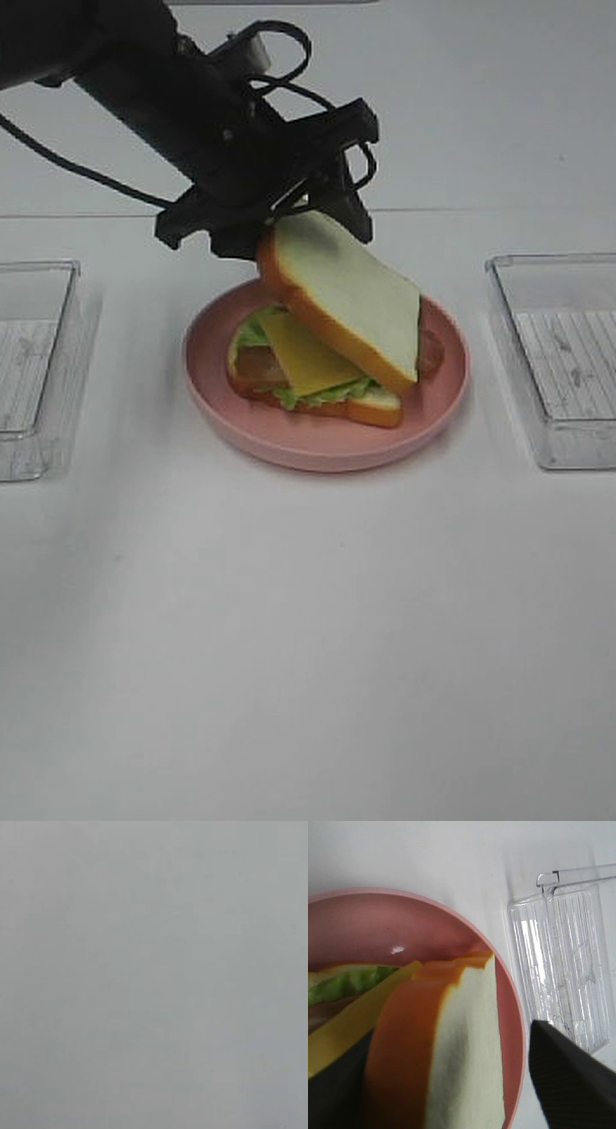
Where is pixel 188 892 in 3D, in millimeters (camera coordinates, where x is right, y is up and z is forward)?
(19, 46, 439)

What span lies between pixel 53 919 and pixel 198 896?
0.266ft

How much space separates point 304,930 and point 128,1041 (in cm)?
11.1

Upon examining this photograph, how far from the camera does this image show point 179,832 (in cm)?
46.4

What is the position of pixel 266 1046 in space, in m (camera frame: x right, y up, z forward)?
(0.054, -0.034, 0.383)

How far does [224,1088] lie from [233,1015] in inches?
1.54

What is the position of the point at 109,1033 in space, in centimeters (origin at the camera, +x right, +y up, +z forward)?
(-2.2, -2.9, 39.6)

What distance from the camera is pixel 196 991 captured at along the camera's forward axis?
1.326ft

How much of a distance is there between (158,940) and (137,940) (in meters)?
0.01

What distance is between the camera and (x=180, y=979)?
0.41 metres

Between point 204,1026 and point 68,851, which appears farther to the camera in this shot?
point 68,851

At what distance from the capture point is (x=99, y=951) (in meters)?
0.42

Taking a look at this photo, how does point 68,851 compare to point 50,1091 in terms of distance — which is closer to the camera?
point 50,1091

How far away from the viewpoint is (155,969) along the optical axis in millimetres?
414

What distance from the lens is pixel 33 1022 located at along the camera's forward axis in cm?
40.4

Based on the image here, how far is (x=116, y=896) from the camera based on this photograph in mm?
442

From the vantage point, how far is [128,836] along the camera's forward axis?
1.530 feet

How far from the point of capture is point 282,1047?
1.253 ft

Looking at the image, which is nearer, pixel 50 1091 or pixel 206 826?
pixel 50 1091

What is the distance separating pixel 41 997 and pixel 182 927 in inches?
3.29

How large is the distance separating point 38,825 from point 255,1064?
20.4 cm
